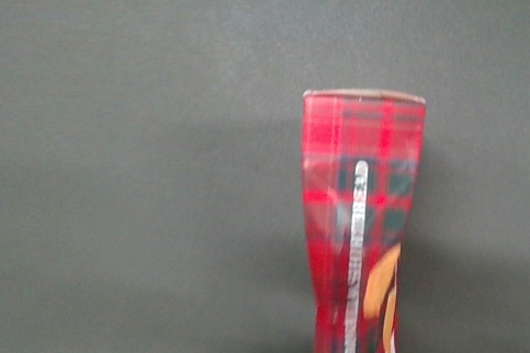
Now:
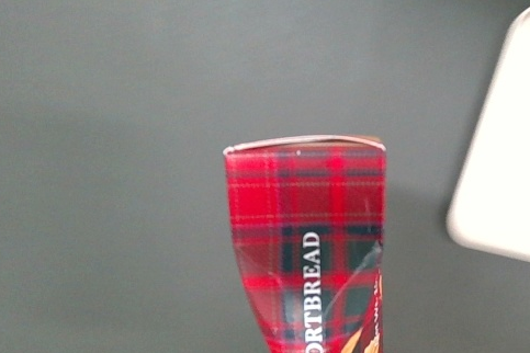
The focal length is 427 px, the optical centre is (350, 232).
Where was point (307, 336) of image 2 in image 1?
moved
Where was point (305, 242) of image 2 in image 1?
moved
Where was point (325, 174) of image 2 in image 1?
moved
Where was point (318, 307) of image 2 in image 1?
moved
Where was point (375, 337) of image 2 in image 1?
moved
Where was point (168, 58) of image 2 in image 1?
[242, 118]
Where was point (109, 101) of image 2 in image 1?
[133, 198]
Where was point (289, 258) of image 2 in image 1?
moved
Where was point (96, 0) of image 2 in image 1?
[119, 24]
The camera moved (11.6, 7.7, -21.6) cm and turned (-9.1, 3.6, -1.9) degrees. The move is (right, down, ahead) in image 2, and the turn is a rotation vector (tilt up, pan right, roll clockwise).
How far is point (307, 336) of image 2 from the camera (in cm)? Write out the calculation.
Match in image 1: it moved, so can't triangulate
Depth ≈ 11.7 cm
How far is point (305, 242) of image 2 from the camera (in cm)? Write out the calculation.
Match in image 1: it moved, so can't triangulate
Depth ≈ 11.9 cm
